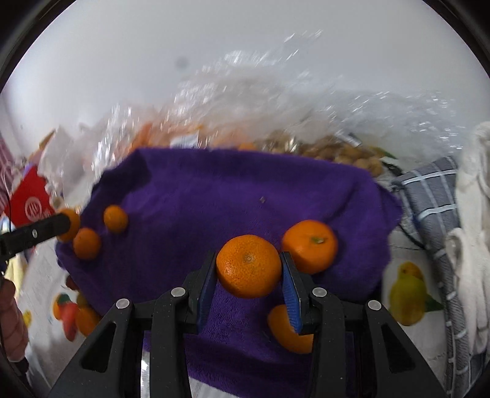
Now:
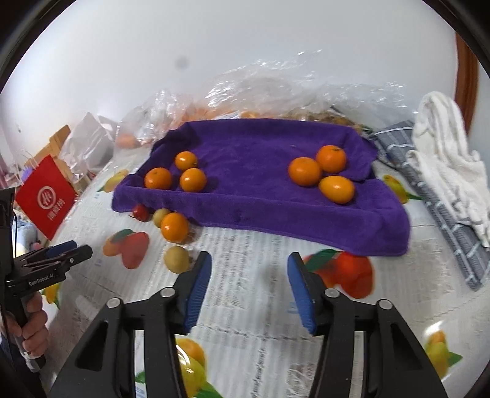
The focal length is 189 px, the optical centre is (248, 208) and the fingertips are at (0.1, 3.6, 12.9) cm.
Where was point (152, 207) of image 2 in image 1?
[78, 283]
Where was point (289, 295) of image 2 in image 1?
out of view
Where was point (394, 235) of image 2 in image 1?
out of view
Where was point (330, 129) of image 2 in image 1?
[330, 172]
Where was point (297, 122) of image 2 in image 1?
[276, 158]
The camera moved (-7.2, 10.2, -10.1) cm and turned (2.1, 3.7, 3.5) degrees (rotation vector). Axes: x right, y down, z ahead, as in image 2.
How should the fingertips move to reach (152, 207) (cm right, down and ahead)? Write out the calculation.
Same point in image 1: (78, 283)
Lens distortion: too large to triangulate
Depth ≈ 22.2 cm
Right of the camera ≈ -12.4 cm
Down from the camera ≈ -0.1 cm
Offset = (right, down, depth) − fingertips = (-12.4, -0.1, 22.2) − (0.1, 3.6, 12.9) = (-12.5, -3.7, 9.3) cm
Between the fingers? no
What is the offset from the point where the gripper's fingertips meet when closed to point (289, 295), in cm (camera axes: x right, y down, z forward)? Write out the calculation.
Same point in image 1: out of view, so can't triangulate
Depth ≈ 14.9 cm
Right of the camera ≈ 3.6 cm
Down from the camera ≈ 7.6 cm
Offset = (right, down, depth) − fingertips = (3.6, 7.6, 14.9) − (0.1, 3.6, 12.9) = (3.5, 4.0, 2.0) cm
Between the fingers? no
